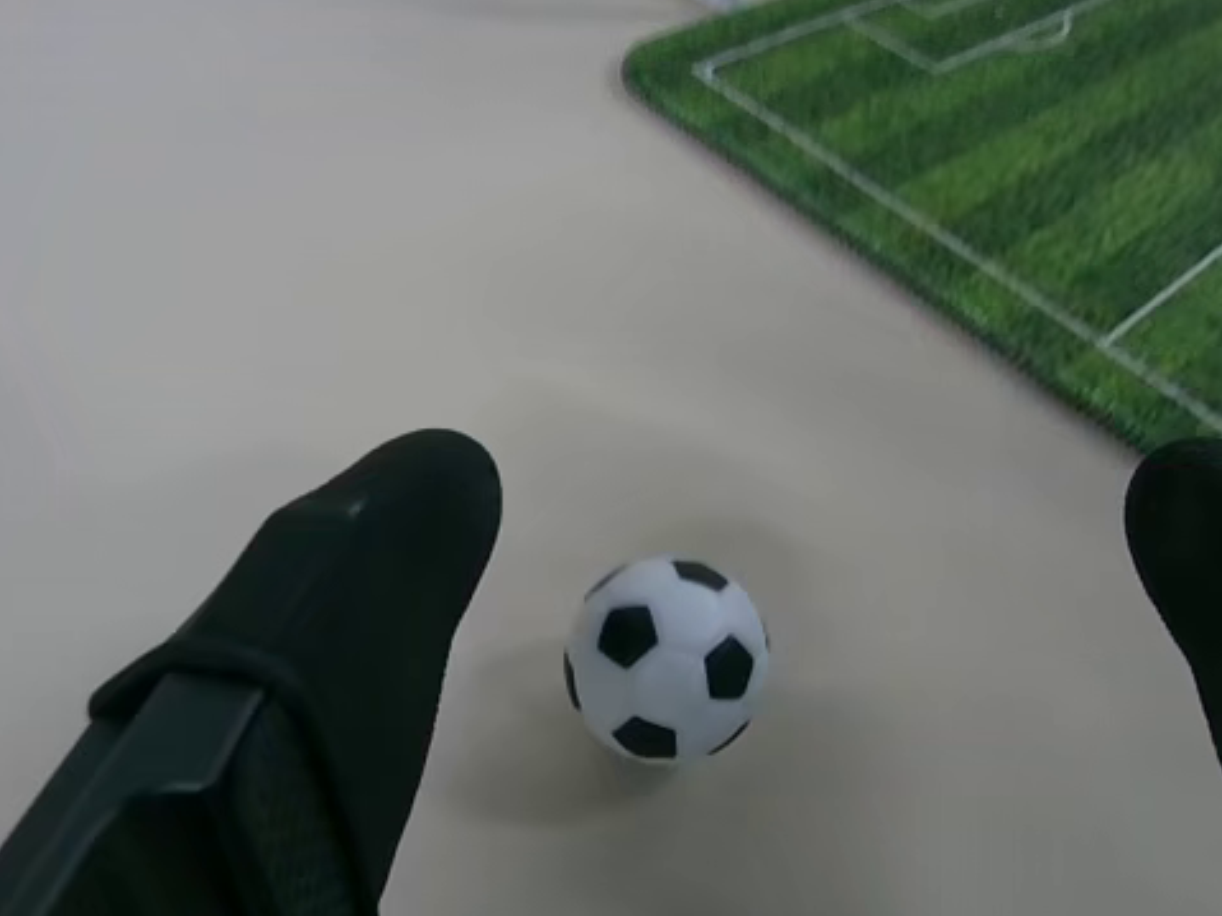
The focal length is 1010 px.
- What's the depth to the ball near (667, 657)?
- 10.4 centimetres
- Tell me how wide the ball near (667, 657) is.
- 2.1 centimetres
